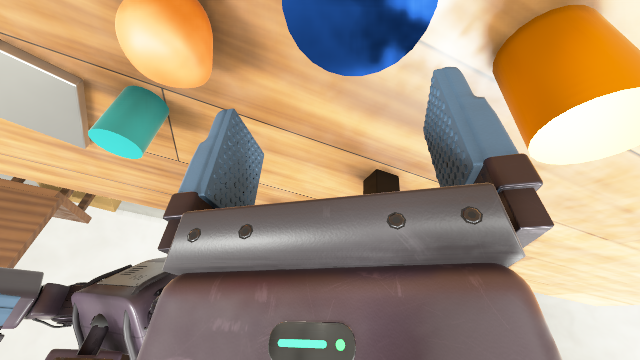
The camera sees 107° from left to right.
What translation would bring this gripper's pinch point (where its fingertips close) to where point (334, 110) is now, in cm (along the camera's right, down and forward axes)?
(0.8, -3.8, 11.3)

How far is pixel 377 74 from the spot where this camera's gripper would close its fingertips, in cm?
10.4

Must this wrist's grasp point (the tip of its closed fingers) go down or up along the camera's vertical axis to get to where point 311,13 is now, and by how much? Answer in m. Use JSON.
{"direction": "up", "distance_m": 0.035}

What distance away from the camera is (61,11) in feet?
0.609

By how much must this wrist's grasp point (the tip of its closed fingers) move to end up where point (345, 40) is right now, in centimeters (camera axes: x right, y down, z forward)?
(0.4, -2.9, -2.3)

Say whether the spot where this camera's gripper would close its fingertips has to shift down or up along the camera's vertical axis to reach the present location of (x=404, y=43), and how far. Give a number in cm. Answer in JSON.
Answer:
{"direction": "up", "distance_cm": 2.7}

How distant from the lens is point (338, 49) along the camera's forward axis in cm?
10.8

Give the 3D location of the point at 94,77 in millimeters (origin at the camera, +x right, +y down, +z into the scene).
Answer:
(-225, -102, 237)

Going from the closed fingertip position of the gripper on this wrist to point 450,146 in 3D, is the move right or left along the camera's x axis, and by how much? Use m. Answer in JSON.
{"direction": "right", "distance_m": 0.044}

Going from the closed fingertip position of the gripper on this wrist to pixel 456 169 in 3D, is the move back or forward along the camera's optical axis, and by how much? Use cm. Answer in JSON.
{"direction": "back", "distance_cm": 4.1}

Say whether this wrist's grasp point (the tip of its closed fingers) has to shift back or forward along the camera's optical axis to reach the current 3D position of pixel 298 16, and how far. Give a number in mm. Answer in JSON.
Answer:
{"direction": "back", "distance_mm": 29}

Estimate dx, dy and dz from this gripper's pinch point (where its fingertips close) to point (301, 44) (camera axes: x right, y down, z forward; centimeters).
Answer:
(-1.5, -2.9, -2.0)

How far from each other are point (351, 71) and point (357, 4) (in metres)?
0.028

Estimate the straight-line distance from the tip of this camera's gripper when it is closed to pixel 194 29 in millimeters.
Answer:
108

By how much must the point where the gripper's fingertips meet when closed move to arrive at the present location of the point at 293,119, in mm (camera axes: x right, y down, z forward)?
(-35, -33, 130)

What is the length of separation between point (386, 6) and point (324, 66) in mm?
35

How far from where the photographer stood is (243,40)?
190mm

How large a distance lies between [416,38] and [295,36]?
0.052 m

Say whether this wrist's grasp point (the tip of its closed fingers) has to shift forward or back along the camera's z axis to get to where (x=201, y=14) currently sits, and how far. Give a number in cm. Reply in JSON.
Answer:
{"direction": "forward", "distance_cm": 3.1}

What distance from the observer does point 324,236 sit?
6.4 cm
